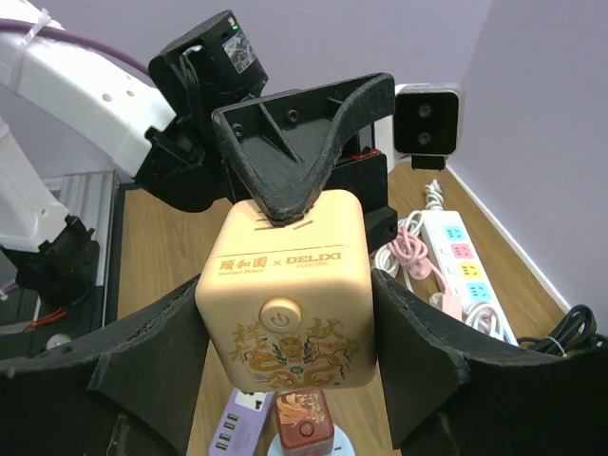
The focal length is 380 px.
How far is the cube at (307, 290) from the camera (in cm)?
11.9
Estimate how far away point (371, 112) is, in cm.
20.2
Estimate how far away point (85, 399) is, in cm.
6.3
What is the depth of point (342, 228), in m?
0.130
